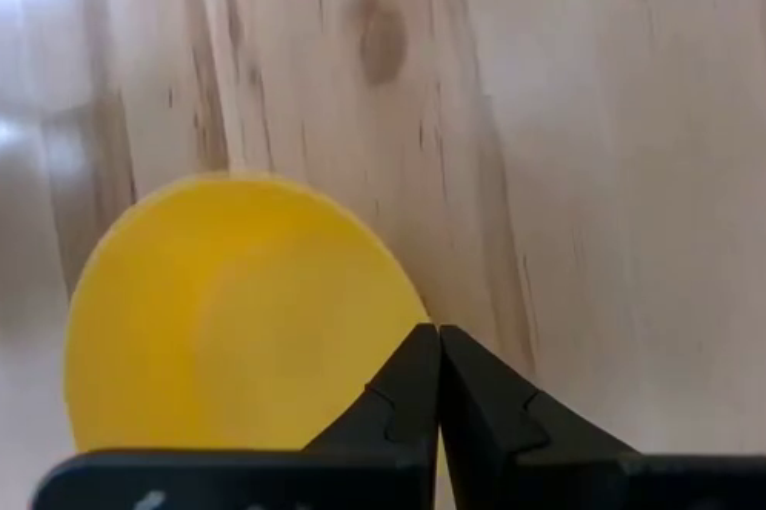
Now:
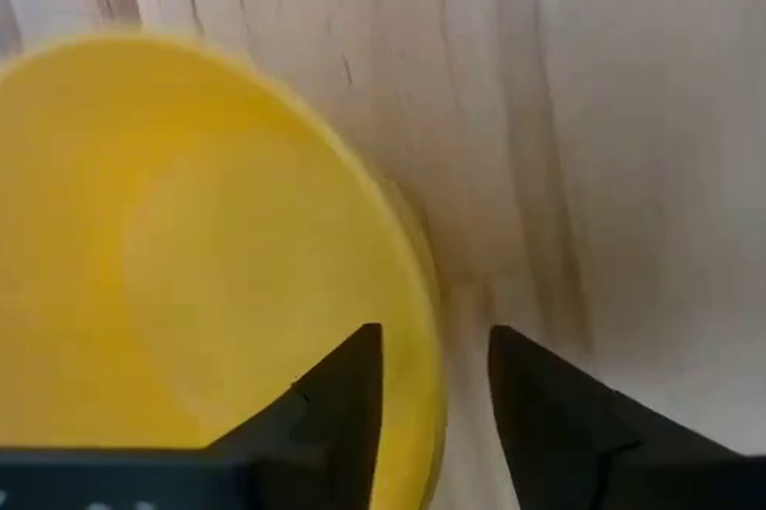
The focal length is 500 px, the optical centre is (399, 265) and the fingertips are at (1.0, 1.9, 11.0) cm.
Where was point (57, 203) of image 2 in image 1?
[162, 291]
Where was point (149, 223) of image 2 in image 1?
[220, 306]
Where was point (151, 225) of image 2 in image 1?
[221, 307]
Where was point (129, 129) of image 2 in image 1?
[222, 242]
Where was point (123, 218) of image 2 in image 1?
[201, 303]
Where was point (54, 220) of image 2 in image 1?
[157, 303]
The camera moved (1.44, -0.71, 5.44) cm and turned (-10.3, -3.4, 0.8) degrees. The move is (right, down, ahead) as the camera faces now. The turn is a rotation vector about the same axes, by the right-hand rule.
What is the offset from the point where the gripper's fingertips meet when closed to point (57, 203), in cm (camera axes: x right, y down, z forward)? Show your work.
Match in image 1: (162, 291)
Lens distortion: small
Without the rotation = (162, 291) rotated by (10.3, 3.4, -0.8) degrees = (196, 204)
Shift in x = 196 - 57 = 139 px
Pixels from centre = 196 - 399 = -203 px
Depth = (focal length · move right - pixels from centre · move ahead) / shift = (500 · 1.44 - (-203) · 5.44) / 139 = (720 - (-1104.32)) / 139 = 1824.32 / 139 = 13.1 cm
Right of the camera ≈ -9.1 cm
Down from the camera ≈ -1.7 cm
Offset = (right, down, depth) - fingertips = (-9.1, -1.7, 13.1) - (1.0, 1.9, 11.0) = (-10.1, -3.6, 2.1) cm
Between the fingers? no
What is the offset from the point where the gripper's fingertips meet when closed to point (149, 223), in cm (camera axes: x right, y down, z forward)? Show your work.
Match in image 1: (220, 306)
Lens distortion: small
Without the rotation = (220, 306) rotated by (10.3, 3.4, -0.8) degrees = (253, 218)
Shift in x = 253 - 149 = 104 px
Pixels from centre = 253 - 399 = -146 px
Depth = (focal length · move right - pixels from centre · move ahead) / shift = (500 · 1.44 - (-146) · 5.44) / 104 = (720 - (-794.24)) / 104 = 1514.24 / 104 = 14.6 cm
Right of the camera = (x - centre x) · depth / focal length = (149 - 399) · 14.6 / 500 = -7.3 cm
Down from the camera = (y - centre y) · depth / focal length = (223 - 265) · 14.6 / 500 = -1.2 cm
Offset = (right, down, depth) - fingertips = (-7.3, -1.2, 14.6) - (1.0, 1.9, 11.0) = (-8.3, -3.1, 3.6) cm
Between the fingers? no
